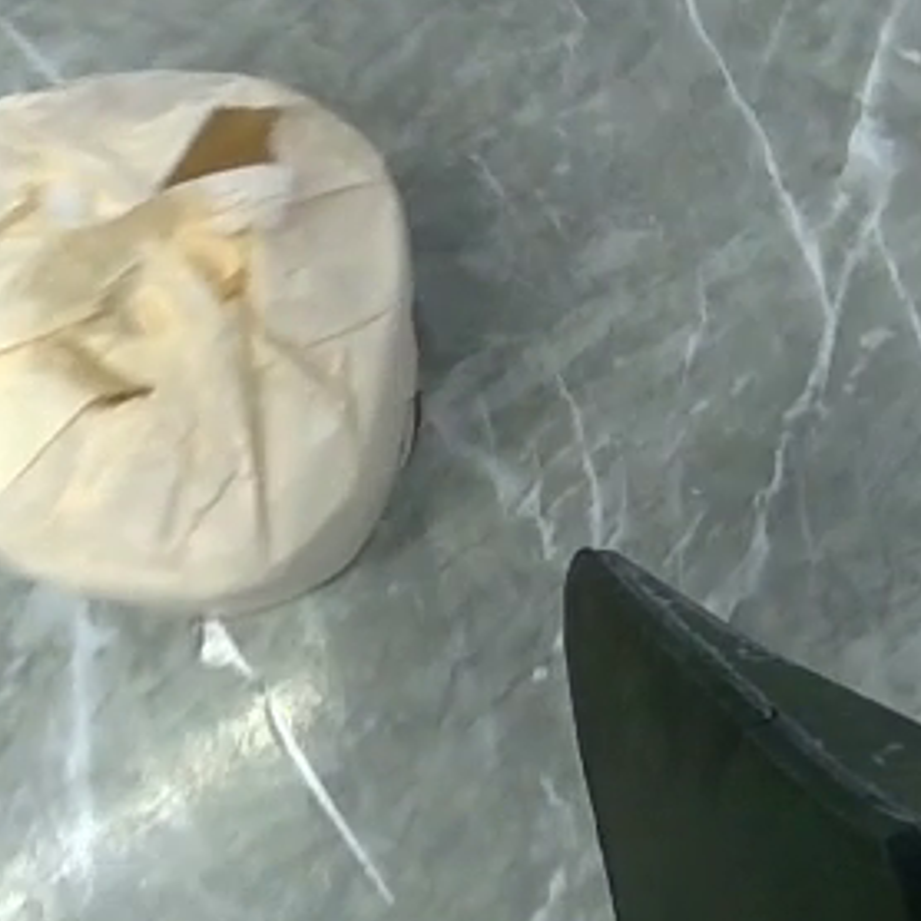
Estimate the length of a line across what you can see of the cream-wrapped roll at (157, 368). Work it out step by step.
Physical span ≈ 10.7 cm
Edge pixels: (119, 598), (206, 75)
Span in pixels = √((206 - 119)² + (598 - 75)²) = 530 px
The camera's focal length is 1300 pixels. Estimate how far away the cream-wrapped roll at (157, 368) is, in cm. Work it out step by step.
Distance = focal length · physical span / span in pixels = 1300 · 10.7 / 530 = 26.2 cm
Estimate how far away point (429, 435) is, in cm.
37.4
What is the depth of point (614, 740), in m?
0.128
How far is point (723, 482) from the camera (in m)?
0.360
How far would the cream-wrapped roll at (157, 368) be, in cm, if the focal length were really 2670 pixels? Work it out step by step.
Distance = focal length · physical span / span in pixels = 2670 · 10.7 / 530 = 53.9 cm
